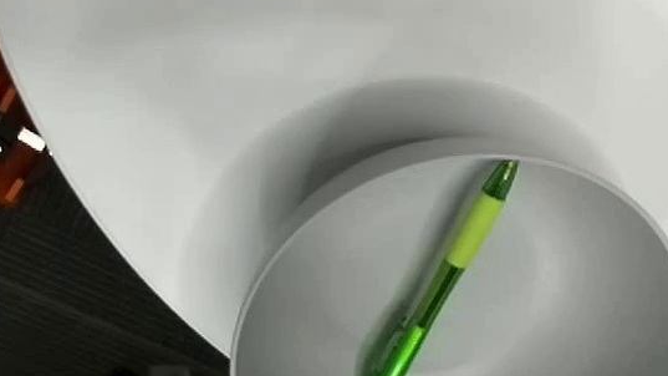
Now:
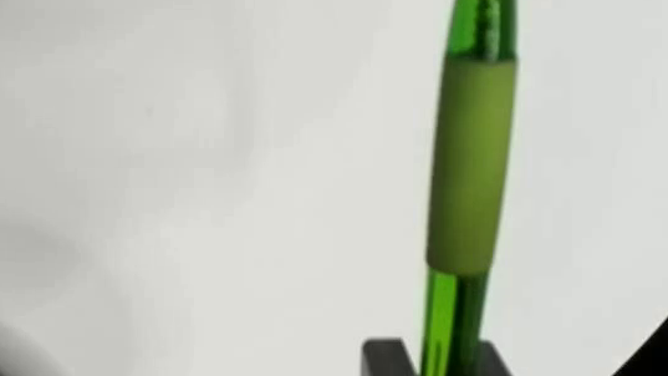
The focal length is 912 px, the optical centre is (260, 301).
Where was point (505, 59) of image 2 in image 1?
moved
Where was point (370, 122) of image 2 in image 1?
out of view
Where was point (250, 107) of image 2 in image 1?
out of view
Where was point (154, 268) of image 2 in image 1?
out of view
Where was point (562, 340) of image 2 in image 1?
out of view
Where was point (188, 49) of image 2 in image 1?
out of view
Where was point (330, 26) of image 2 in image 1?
out of view
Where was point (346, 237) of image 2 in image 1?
out of view
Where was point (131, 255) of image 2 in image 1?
out of view
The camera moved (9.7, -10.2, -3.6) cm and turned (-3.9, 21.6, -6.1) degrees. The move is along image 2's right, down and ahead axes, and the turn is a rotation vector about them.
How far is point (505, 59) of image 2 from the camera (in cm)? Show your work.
Match in image 1: it moved, so can't triangulate
Estimated depth ≈ 12.1 cm
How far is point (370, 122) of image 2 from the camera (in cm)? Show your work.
Match in image 1: out of view, so can't triangulate
Estimated depth ≈ 39.8 cm
